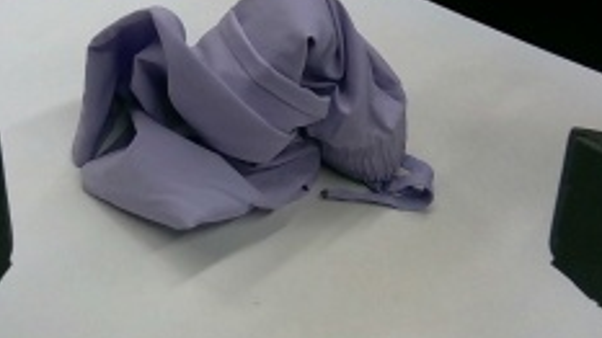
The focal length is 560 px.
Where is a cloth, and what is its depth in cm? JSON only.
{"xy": [257, 107], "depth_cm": 27.0}
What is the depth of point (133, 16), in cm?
26.7
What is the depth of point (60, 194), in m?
0.293
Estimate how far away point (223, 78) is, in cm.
27.8
